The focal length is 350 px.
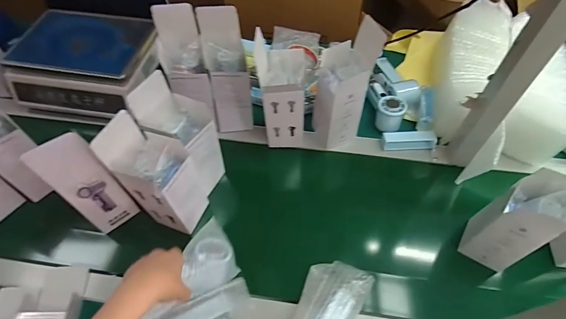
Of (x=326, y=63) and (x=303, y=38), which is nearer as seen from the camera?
(x=326, y=63)

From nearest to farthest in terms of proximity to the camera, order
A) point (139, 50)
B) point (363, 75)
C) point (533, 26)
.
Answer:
point (533, 26), point (363, 75), point (139, 50)

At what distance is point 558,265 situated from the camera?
58.0 centimetres

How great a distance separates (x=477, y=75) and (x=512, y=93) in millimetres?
134

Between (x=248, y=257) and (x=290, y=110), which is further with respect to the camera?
(x=248, y=257)

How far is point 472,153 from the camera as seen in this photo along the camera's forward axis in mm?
640

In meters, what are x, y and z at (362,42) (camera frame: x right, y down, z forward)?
(0.134, -0.196, 0.577)

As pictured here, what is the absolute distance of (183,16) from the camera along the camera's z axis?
598mm

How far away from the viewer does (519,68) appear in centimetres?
49.0

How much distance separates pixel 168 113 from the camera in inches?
21.38

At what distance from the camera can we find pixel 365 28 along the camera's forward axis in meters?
0.57

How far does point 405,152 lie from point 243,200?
15.10 inches

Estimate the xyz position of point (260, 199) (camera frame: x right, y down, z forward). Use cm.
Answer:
(-5.5, 9.8, 84.7)

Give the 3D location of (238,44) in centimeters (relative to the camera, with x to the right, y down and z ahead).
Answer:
(-8.2, -20.9, 63.1)

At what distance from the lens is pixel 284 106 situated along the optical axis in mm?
614

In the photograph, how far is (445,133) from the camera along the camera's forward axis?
2.225 ft

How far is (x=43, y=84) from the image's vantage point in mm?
713

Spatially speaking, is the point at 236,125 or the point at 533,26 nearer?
the point at 533,26

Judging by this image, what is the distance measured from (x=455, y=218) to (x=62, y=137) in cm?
73.1

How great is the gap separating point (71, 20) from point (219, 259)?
0.67m

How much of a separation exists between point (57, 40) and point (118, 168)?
0.48 metres

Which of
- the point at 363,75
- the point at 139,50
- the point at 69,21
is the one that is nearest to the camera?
the point at 363,75

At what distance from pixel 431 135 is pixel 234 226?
0.48 meters
